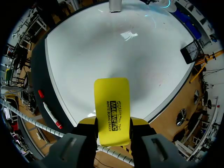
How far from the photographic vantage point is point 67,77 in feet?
0.620

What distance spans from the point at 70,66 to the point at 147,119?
277 mm

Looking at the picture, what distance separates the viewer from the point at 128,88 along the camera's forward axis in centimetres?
9.4

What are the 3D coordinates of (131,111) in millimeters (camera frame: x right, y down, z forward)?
(45, 68, 180)

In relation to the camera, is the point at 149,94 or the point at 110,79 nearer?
the point at 110,79

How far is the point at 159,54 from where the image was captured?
191 mm

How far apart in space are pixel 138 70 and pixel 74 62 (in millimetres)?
187

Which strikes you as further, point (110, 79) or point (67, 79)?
point (67, 79)

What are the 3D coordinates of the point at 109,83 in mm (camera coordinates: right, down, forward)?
(-6, -3, 93)

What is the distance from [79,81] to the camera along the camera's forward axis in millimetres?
187

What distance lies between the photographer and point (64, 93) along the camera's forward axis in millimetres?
186

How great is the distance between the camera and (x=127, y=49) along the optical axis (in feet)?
0.631

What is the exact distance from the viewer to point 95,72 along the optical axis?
188mm

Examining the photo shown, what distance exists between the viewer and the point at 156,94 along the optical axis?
182 millimetres

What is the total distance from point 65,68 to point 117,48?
0.173 meters

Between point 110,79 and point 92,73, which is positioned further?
point 92,73

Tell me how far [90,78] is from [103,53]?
80mm
